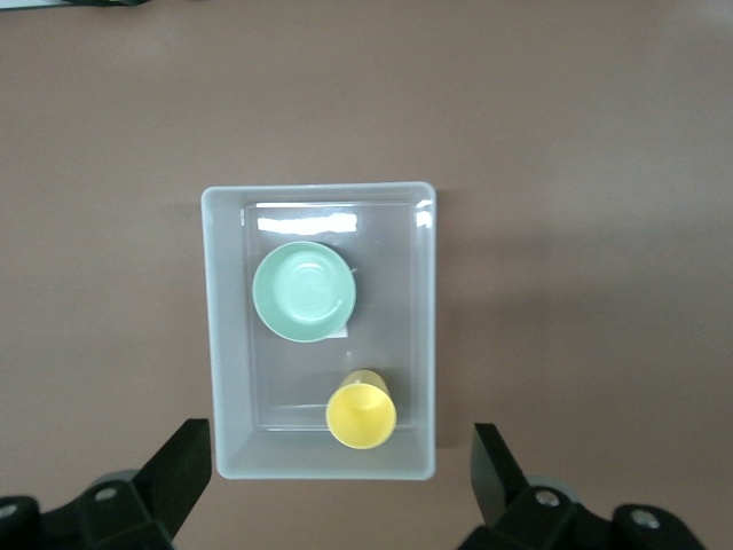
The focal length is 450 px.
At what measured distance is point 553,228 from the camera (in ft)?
1.812

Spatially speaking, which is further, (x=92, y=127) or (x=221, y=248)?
(x=92, y=127)

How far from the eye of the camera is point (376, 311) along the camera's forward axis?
0.572 meters

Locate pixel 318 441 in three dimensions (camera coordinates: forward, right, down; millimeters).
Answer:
(556, -64, 203)

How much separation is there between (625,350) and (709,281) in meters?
0.133

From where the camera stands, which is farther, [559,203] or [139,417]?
[139,417]

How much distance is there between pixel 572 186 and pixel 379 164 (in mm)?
240

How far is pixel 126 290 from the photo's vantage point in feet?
1.895

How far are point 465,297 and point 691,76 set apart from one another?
380 millimetres

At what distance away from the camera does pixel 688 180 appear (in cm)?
54.2

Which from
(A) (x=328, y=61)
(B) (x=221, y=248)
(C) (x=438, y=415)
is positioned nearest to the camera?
(B) (x=221, y=248)

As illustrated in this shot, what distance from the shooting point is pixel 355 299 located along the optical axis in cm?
57.2

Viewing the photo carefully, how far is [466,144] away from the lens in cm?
54.8

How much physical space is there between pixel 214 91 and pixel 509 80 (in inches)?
14.35

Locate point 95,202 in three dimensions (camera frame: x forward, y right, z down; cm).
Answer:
(56.9, -35.5, -10.0)

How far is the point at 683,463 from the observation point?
1.879ft

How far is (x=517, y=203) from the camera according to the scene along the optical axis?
55.1 centimetres
